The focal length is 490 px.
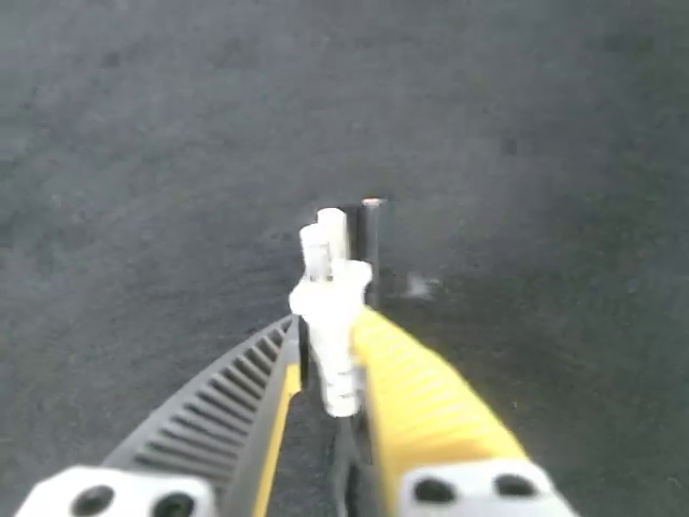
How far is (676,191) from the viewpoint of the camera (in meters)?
0.117

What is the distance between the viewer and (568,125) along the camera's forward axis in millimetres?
110

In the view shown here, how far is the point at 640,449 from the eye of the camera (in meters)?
0.152

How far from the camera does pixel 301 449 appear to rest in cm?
15.0

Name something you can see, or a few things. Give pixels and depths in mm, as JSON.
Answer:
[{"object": "black cloth", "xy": [539, 129], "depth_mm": 111}, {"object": "white two-prong plug", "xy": [325, 291], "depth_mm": 113}]

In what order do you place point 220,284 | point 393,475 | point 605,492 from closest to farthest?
point 393,475 → point 220,284 → point 605,492

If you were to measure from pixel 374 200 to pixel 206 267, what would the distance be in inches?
1.80

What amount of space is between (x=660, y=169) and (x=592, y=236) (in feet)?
0.069

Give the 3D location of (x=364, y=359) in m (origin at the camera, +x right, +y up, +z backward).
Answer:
(0.007, -0.024, -0.109)

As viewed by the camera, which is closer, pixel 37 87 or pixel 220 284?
pixel 37 87

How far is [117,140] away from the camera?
0.364 feet

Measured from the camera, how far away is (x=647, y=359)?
137 mm

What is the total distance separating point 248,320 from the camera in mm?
131

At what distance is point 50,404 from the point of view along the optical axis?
142mm

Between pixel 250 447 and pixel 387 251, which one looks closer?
pixel 250 447

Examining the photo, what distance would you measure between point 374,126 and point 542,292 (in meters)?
0.062

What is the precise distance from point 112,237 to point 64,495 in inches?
2.61

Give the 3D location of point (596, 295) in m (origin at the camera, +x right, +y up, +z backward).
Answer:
(0.069, -0.011, -0.129)
